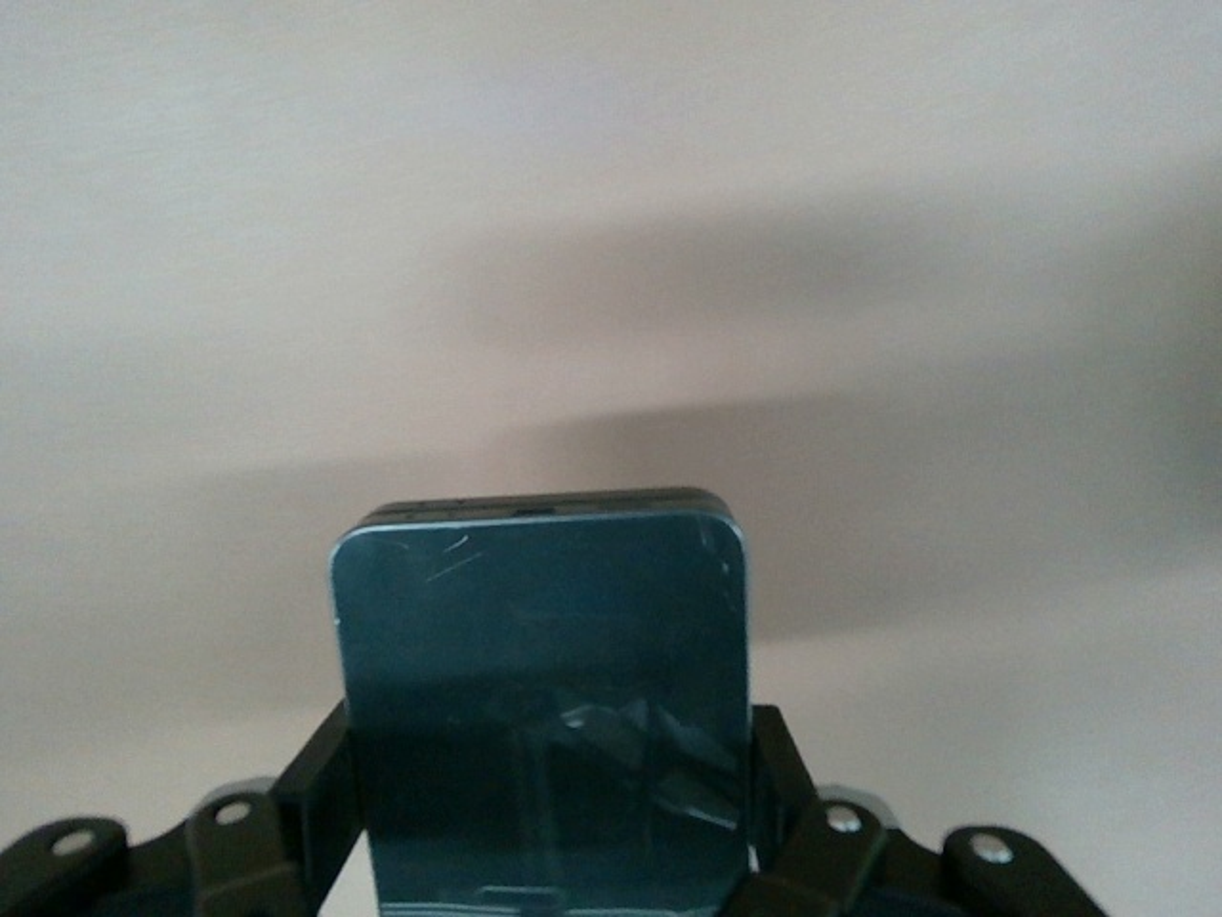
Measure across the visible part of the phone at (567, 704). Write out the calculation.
Real span: about 7.3 cm
Edges: (348, 711), (747, 700)
Span in the image = sqrt((747 - 348)^2 + (711 - 700)^2) = 399 px
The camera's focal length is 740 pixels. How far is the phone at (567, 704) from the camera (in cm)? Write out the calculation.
Depth = focal length * real span / span in the image = 740 * 7.3 / 399 = 13.5 cm
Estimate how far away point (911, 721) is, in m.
0.276
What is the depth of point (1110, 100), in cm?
20.9
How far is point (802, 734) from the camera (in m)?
0.274
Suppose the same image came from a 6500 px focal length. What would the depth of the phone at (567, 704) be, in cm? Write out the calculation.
Depth = focal length * real span / span in the image = 6500 * 7.3 / 399 = 118.9 cm
